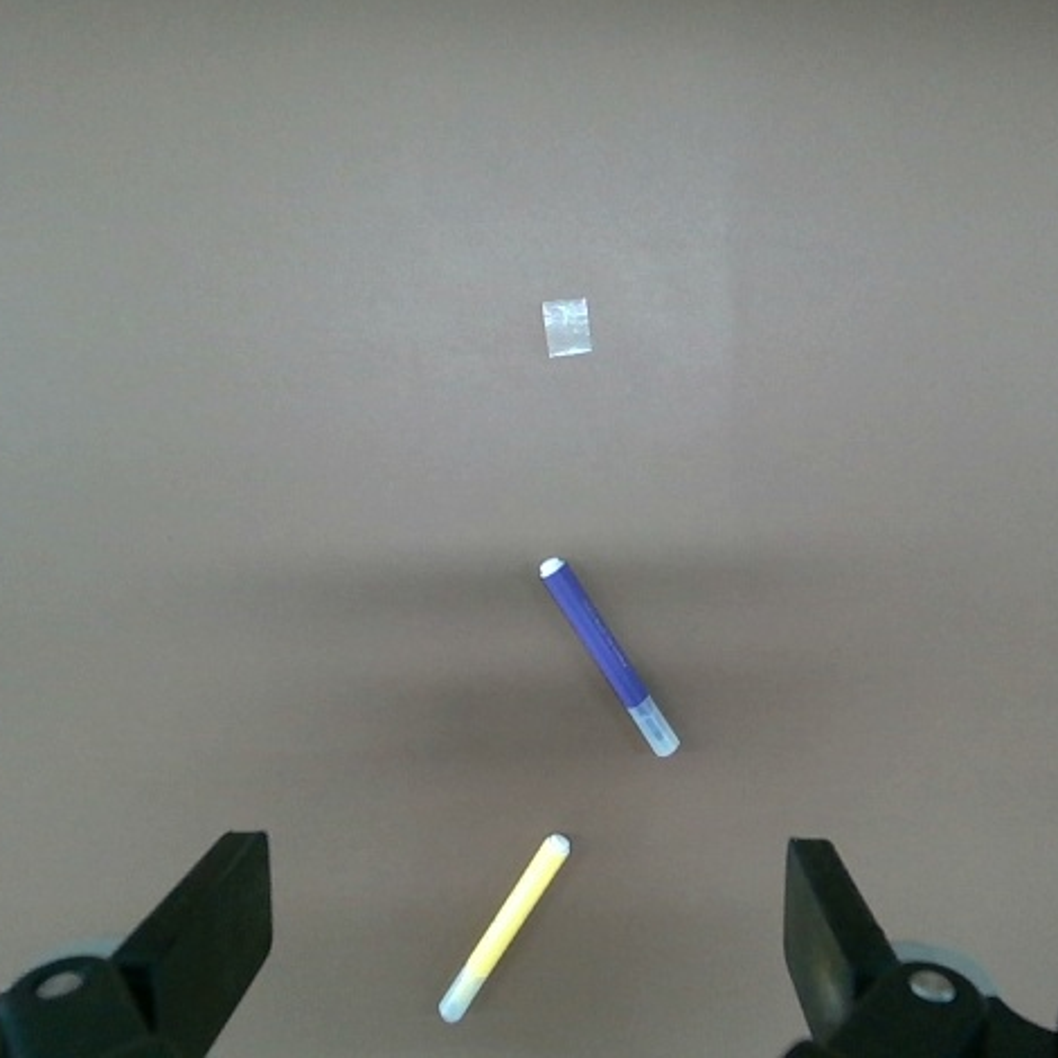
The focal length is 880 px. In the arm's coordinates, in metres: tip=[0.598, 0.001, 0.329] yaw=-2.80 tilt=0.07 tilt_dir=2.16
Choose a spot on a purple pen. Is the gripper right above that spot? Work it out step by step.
Purple pen: pixel (557, 572)
Where the gripper would land: (557, 547)
Error right in the picture ≈ -0.001 m
Error up in the picture ≈ -0.014 m
Picture right, in the arm's axes = (cos(yaw), sin(yaw)) = (cos(-2.80), sin(-2.80)) = (-0.942, -0.335)
Picture up, in the arm's axes = (-sin(yaw), cos(yaw)) = (0.335, -0.942)
Move = error right × picture right + error up × picture up = -0.001 × (-0.942, -0.335) + (-0.014) × (0.335, -0.942) = (-0.004, 0.014) m
Target = tip + move = (0.598, 0.001) + (-0.004, 0.014) = (0.594, 0.015) m
Distance to move = √((-0.004)² + 0.014²) = 0.015 m
Lined up (within 0.02 m)? 0.015 < 0.02, so yes
